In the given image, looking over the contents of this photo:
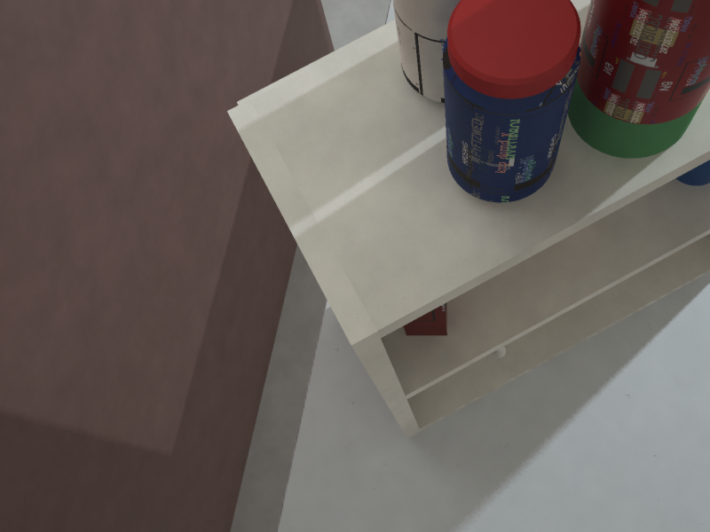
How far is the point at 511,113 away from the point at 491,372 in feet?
1.809

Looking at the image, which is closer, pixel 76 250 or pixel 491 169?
pixel 491 169

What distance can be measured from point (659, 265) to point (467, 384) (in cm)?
27.6

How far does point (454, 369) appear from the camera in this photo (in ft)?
2.087

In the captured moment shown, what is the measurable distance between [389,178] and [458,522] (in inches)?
19.93

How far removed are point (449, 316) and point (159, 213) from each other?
502 millimetres

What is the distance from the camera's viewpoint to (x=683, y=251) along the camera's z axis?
867 millimetres

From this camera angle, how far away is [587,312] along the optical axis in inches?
33.79

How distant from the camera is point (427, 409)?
2.773 feet

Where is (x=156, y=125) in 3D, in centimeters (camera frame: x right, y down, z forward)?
(-26.3, -18.6, 94.5)

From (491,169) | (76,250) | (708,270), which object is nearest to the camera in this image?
(491,169)

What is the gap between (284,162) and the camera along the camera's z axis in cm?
47.5

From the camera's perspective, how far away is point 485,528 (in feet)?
2.650

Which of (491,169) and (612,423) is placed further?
(612,423)

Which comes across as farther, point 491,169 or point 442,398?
point 442,398

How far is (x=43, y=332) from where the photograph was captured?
0.766 m

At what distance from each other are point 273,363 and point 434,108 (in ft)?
3.848

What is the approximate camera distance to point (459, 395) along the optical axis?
845mm

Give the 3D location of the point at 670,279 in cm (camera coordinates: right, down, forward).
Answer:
(37.9, 1.7, 85.8)

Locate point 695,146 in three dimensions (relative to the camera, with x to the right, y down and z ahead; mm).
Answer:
(209, -73, 438)

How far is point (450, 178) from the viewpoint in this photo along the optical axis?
0.454m

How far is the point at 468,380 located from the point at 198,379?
1.740 ft

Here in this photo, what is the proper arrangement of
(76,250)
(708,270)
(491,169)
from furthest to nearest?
(708,270), (76,250), (491,169)
